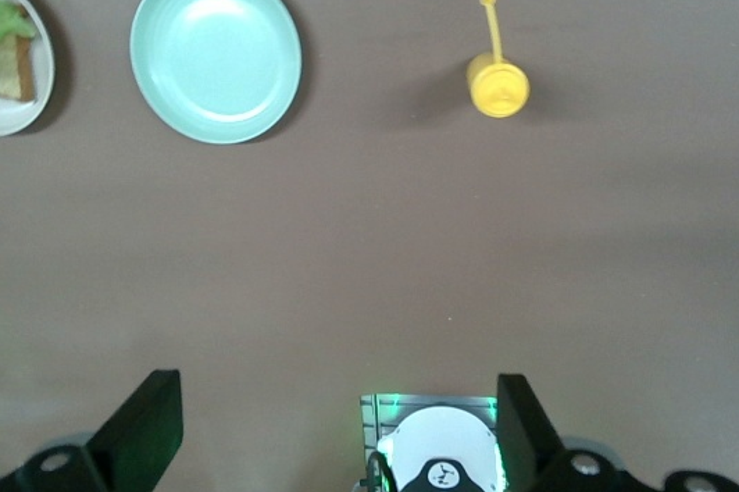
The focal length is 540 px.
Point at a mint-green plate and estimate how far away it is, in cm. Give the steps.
Location: (214, 38)
Edge pixels: (131, 53), (300, 53)
Size in pixels = 300 - 131 = 169 px
True size ≈ 19.9 cm
Depth = focal length · true size / size in pixels = 540 · 19.9 / 169 = 63.6 cm
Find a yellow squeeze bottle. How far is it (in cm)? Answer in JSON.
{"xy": [497, 84], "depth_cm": 45.5}
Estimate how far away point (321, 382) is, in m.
0.755
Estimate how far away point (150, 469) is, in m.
0.129
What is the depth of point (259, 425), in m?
0.793
